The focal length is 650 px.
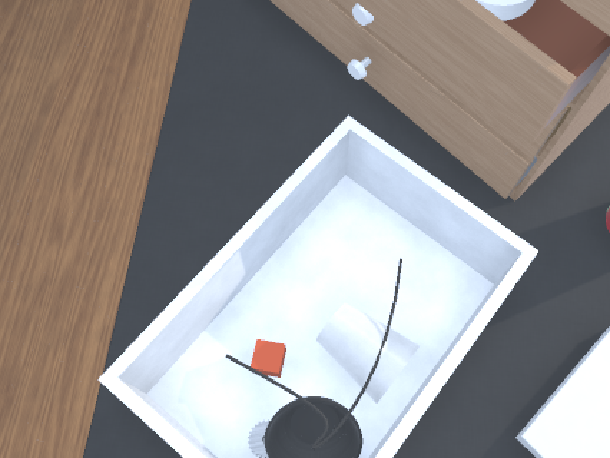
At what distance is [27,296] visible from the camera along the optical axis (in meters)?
1.735

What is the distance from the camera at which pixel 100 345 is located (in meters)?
1.685

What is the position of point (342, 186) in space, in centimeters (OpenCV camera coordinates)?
(4.9, -5.5, 83.2)

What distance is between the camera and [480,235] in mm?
708

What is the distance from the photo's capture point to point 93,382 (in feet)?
5.419

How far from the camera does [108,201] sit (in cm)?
183.2

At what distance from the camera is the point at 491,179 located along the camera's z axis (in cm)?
80.9

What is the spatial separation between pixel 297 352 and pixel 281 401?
5.6cm

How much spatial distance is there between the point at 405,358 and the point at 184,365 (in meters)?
0.254

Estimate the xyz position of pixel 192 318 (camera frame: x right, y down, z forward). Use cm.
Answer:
(-11.8, 9.5, 70.2)

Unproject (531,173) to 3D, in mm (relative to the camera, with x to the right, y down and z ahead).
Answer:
(272, -66, 754)

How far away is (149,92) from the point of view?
196.3cm

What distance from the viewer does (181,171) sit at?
846mm

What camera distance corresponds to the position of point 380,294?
2.555ft
